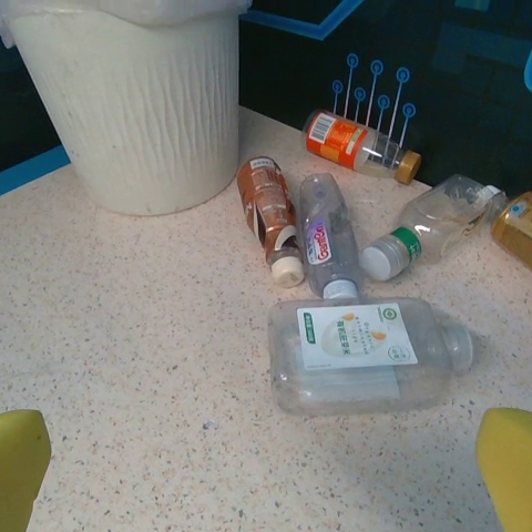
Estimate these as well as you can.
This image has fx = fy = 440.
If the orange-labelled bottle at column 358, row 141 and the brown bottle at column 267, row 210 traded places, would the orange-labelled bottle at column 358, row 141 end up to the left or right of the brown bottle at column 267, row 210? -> left
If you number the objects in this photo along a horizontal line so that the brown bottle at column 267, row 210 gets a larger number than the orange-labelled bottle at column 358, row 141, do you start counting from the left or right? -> right
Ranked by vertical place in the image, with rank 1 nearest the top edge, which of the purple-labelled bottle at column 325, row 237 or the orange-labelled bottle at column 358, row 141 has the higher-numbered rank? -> the purple-labelled bottle
